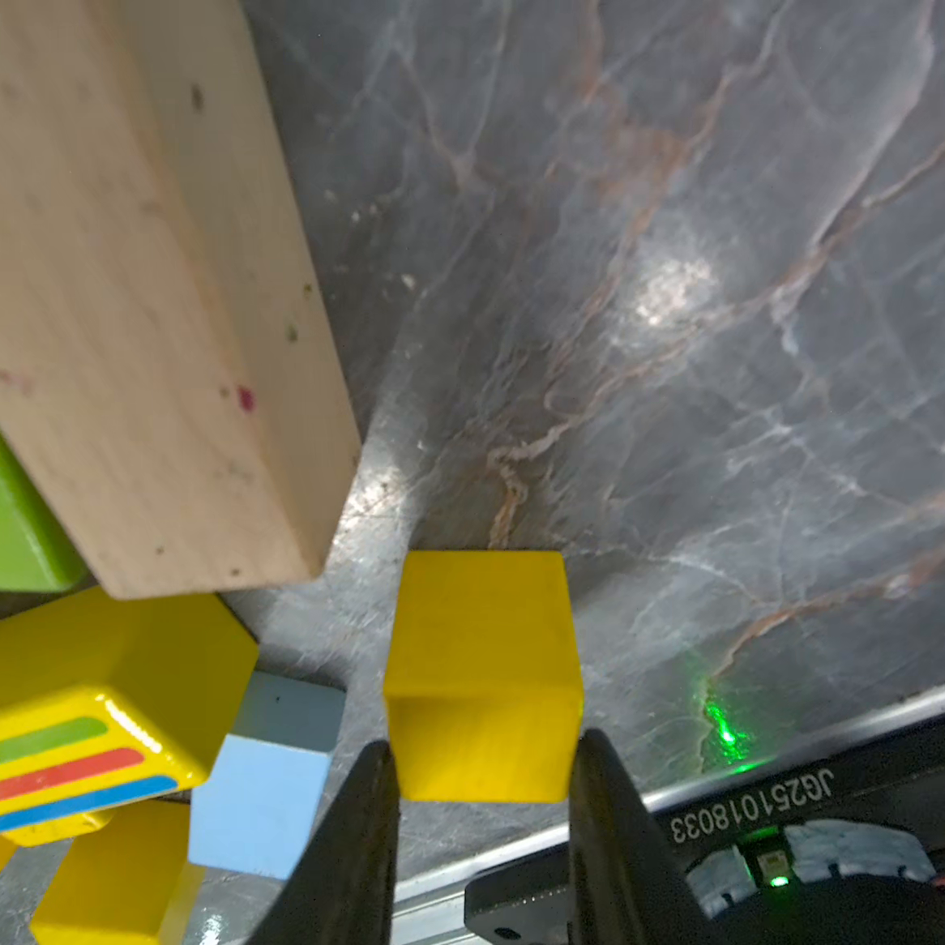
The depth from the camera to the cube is 9.0 cm.
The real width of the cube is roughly 3.1 cm.
